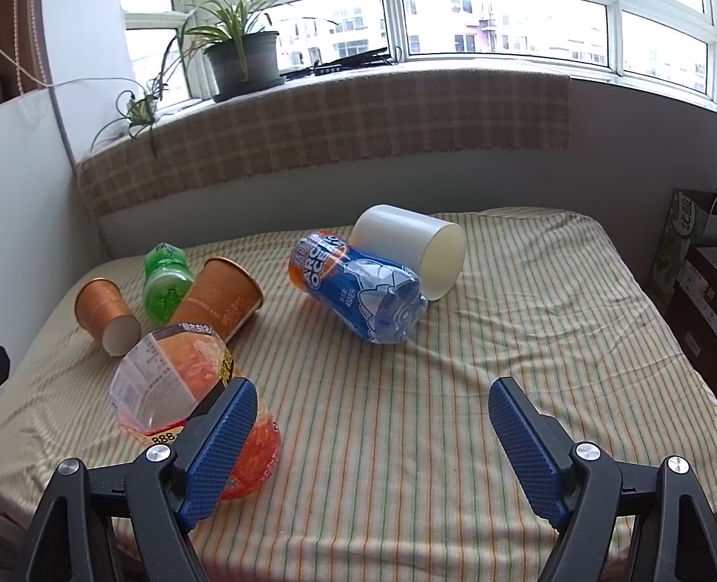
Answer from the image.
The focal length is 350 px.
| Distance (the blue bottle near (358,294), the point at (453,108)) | 35.6 centimeters |
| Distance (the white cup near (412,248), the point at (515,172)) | 33.3 centimeters |
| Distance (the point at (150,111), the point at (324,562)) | 60.1 centimeters |
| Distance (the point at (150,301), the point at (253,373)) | 13.9 centimeters |
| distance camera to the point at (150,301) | 31.1 centimeters |
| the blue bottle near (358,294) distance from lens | 25.3 centimeters |
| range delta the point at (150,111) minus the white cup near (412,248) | 14.3 centimeters |
